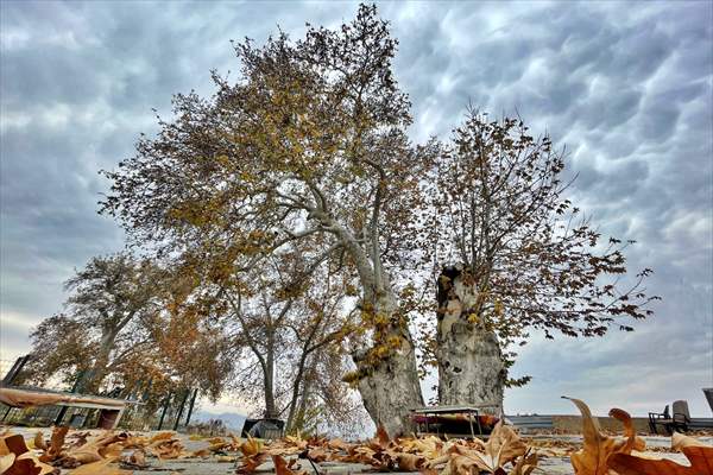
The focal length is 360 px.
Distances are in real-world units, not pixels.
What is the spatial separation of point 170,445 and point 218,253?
6.16 metres

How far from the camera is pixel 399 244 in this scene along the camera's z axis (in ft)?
37.7

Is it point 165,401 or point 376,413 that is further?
point 165,401

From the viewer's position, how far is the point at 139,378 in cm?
1884

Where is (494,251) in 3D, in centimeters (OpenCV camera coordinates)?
(325, 32, 839)

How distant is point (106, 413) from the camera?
8023 millimetres

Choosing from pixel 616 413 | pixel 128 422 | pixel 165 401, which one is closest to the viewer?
pixel 616 413

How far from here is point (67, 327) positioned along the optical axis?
2027cm

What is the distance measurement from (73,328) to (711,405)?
2878cm

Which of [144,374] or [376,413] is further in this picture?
[144,374]

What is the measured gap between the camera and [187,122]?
28.5ft

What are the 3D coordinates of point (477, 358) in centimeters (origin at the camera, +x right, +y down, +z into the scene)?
(237, 237, 702)

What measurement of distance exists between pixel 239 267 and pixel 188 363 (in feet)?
40.5

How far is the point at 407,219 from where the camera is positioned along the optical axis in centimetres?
1121

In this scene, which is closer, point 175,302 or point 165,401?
point 175,302

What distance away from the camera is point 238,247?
766 centimetres

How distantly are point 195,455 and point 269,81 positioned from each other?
8.19 meters

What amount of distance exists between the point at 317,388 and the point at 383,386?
12201mm

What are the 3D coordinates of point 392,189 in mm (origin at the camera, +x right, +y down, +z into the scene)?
(1068, -1418, 10539)

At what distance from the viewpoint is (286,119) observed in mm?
8172

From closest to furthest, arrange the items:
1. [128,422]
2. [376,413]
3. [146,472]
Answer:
[146,472], [376,413], [128,422]

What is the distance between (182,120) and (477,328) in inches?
328

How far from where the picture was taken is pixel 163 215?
8.44 meters
